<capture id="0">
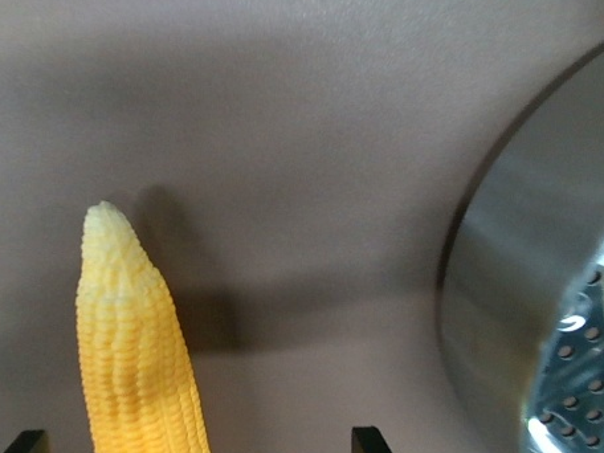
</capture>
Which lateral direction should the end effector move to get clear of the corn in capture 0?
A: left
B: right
B
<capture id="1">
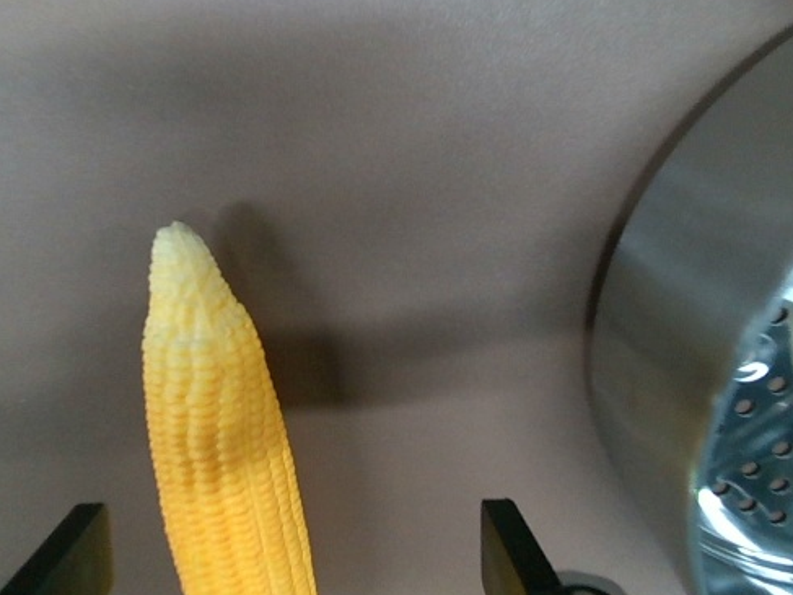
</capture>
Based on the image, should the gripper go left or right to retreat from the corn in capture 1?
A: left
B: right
B
